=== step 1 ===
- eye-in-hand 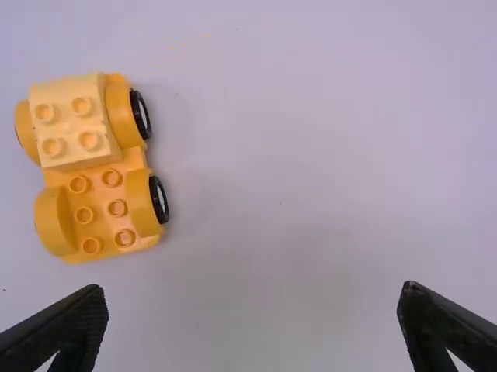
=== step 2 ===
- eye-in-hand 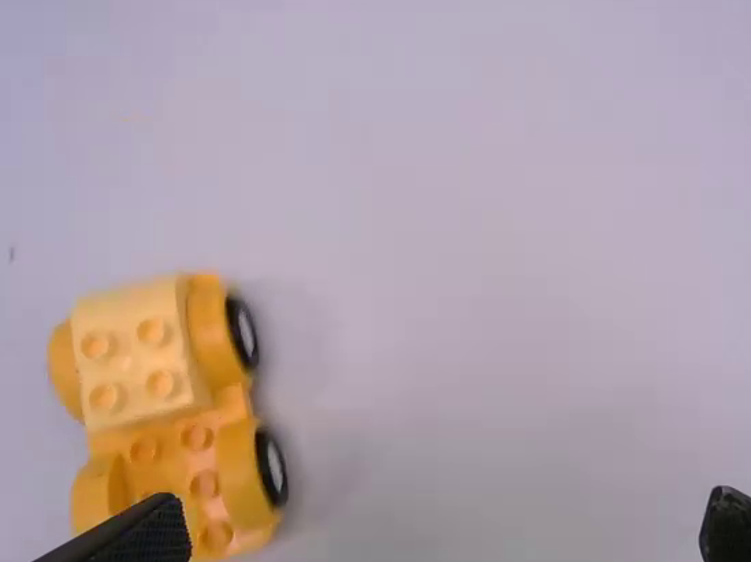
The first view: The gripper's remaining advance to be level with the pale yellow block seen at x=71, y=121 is 6.8 cm.
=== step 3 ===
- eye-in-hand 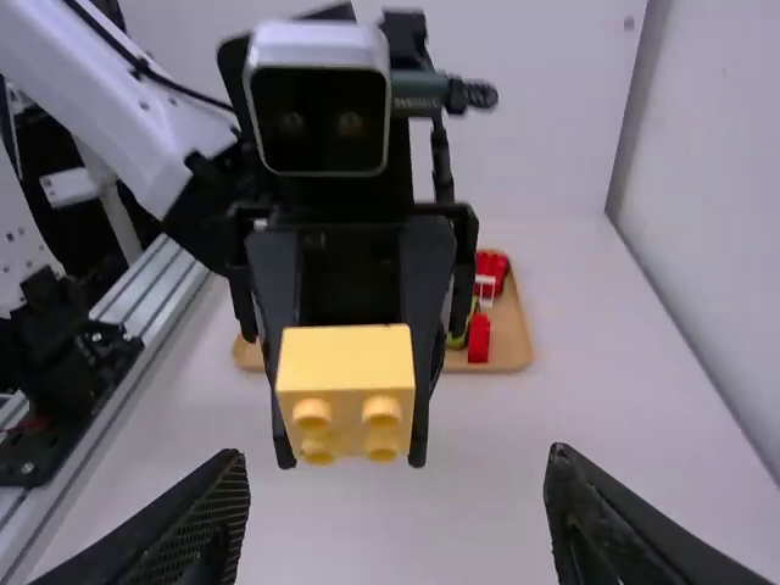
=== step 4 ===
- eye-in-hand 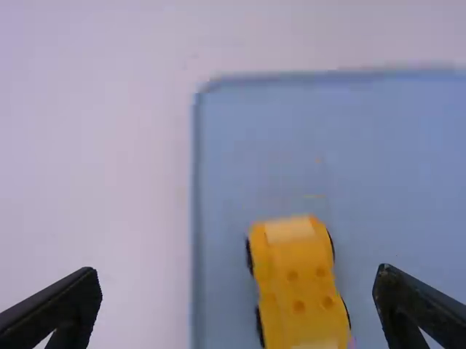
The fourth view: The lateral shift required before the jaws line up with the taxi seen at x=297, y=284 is 3.6 cm to the right.
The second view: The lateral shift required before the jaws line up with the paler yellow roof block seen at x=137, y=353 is 9.2 cm to the left.
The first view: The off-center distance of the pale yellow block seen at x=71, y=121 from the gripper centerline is 8.3 cm to the left.
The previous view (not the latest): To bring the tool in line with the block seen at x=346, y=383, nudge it left.
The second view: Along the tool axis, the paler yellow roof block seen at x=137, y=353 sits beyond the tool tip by 7.0 cm.
